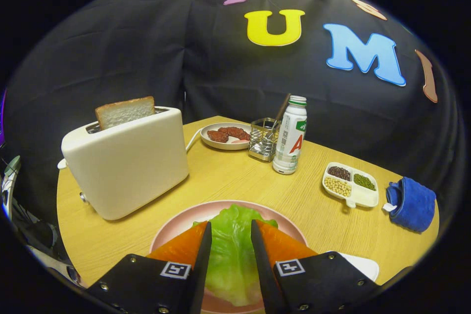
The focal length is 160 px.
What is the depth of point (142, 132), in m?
0.222
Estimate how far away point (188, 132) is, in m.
0.627
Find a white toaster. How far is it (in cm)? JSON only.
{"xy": [127, 164], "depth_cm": 21.8}
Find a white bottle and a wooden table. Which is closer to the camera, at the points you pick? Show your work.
White bottle: at (290, 135), depth ≈ 33.4 cm
Wooden table: at (231, 179), depth ≈ 37.2 cm
Depths: 33.4 < 37.2
Answer: white bottle
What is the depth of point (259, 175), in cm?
38.7
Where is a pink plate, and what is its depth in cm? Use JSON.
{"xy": [179, 224], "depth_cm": 21.7}
